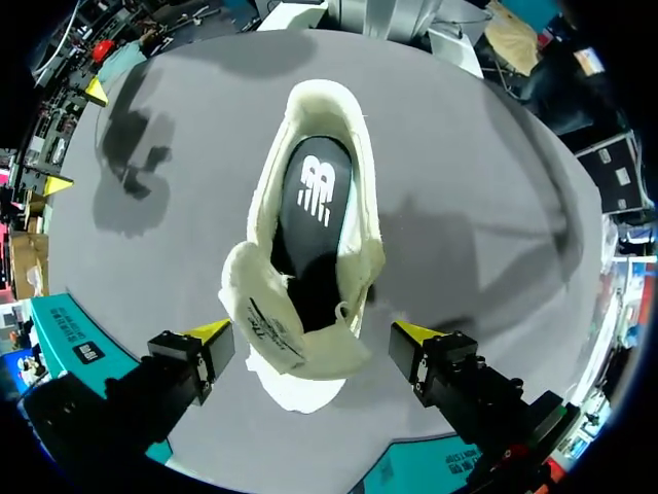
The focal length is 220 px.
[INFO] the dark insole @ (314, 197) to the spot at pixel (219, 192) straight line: 12.2 centimetres
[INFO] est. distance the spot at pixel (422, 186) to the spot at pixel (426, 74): 19.3 centimetres
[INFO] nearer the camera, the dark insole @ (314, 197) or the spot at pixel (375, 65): The dark insole @ (314, 197)
